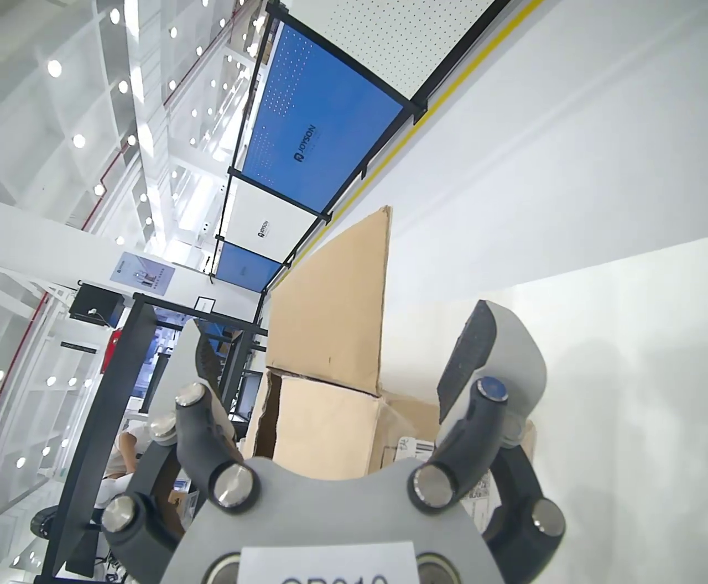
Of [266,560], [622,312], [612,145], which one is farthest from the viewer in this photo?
[612,145]

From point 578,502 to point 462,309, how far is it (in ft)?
0.647

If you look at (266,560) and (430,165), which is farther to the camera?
(430,165)

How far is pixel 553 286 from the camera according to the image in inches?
9.11

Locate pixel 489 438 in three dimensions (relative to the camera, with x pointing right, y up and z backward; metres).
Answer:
(0.035, -0.034, -0.063)

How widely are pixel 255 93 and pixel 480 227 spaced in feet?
6.296

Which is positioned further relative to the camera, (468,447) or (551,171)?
(551,171)

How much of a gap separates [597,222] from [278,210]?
2.848m

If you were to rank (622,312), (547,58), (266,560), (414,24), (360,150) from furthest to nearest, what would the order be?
(360,150), (414,24), (547,58), (622,312), (266,560)

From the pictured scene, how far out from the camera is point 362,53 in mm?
1587

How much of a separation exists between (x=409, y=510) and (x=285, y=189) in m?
3.056

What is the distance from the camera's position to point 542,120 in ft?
3.162

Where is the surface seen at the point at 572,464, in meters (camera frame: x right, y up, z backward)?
(0.165, -0.120, -0.183)

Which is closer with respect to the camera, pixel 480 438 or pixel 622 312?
pixel 480 438

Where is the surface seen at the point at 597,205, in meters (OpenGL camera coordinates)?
(0.740, 0.269, -0.726)

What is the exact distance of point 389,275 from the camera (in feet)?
5.442

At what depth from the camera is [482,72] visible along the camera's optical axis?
1373mm

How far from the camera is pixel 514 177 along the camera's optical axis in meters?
1.024

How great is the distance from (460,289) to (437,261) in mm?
227

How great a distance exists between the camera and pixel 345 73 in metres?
1.706

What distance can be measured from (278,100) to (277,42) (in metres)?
0.385

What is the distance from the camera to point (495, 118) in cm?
120.2

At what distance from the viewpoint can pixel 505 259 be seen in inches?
38.01
